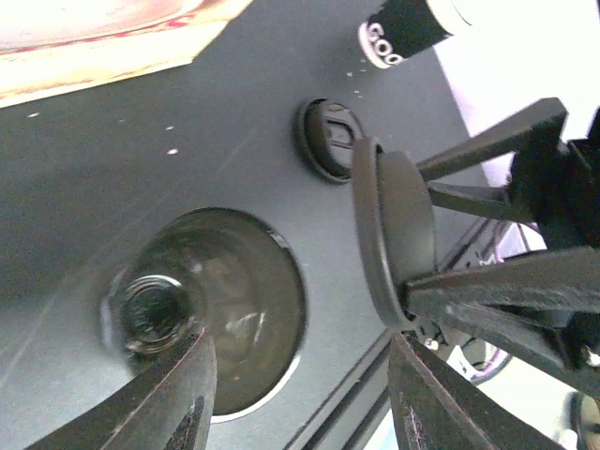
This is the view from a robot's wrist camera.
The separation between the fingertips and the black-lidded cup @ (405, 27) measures 41.5 centimetres.
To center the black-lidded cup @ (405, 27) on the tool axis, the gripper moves 10.9 centimetres to the right and 9.6 centimetres up.
